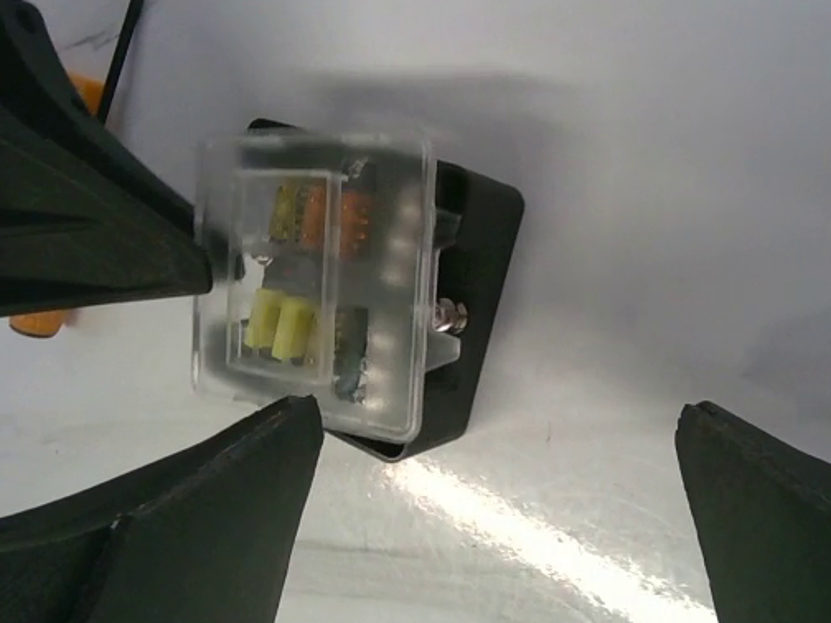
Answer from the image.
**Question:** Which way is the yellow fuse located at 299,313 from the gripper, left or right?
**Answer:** left

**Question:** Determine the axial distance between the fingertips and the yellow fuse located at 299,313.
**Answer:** About 0.042 metres.

